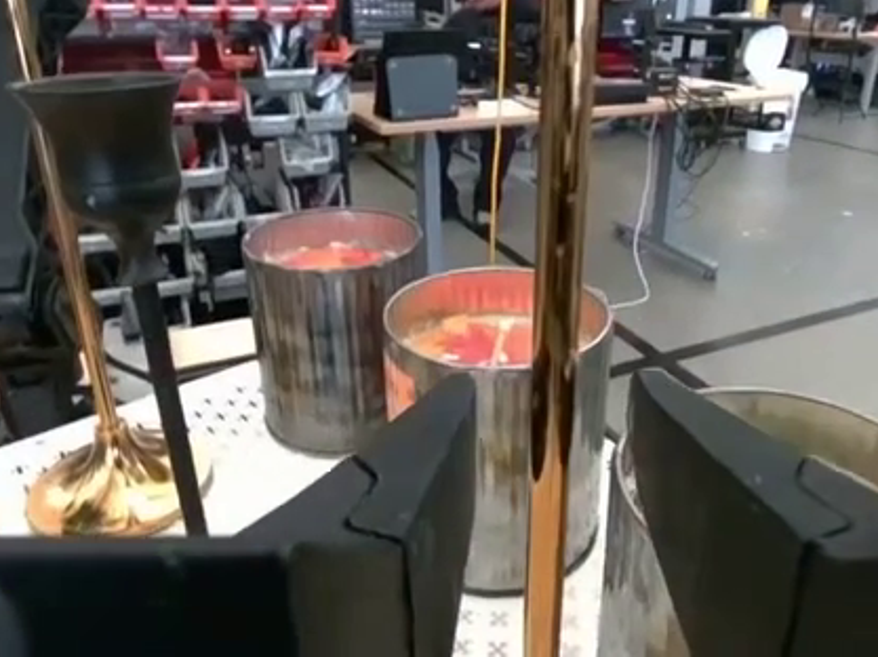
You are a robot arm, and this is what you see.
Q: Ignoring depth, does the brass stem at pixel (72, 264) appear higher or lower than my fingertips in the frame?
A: In the frame, the brass stem at pixel (72, 264) appears higher than the fingertips.
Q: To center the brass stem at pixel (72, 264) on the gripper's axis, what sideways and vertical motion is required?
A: It's 6.0 inches left and 0.8 inches down in the gripper's frame.
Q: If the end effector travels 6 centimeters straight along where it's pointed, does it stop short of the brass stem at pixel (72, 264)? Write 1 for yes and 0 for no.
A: 1
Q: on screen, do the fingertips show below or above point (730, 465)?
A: The fingertips appear above point (730, 465) in the picture.
